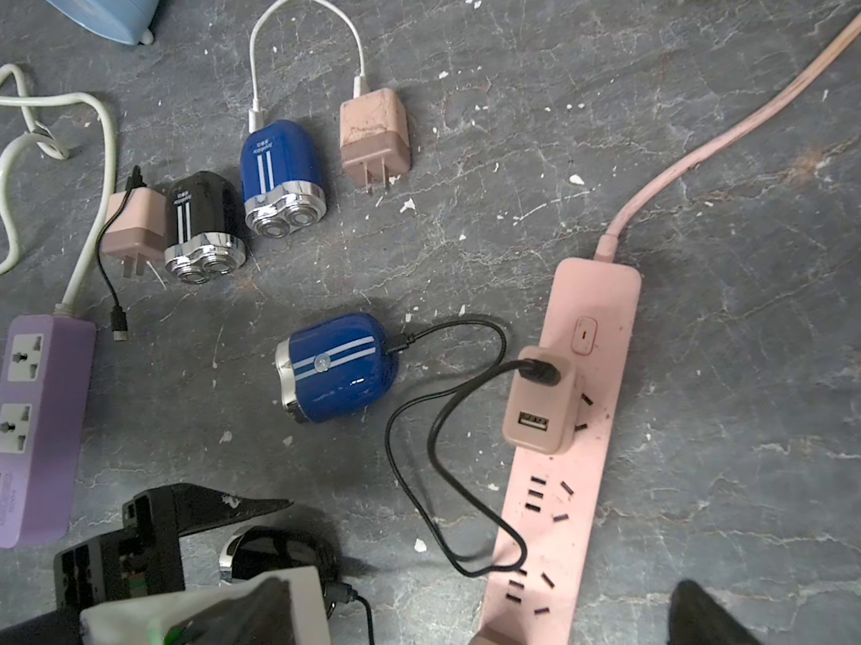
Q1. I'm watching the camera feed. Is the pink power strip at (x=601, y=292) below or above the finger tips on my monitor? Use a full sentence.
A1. In the image, the pink power strip at (x=601, y=292) is above the finger tips.

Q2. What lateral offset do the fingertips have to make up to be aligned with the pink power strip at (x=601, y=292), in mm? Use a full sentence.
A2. The left/right displacement of the pink power strip at (x=601, y=292) relative to the tool tip is 58 mm right.

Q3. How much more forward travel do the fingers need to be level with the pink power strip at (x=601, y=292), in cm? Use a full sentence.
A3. Moving straight along its axis, the tool tip reaches the level of the pink power strip at (x=601, y=292) after 15.5 cm.

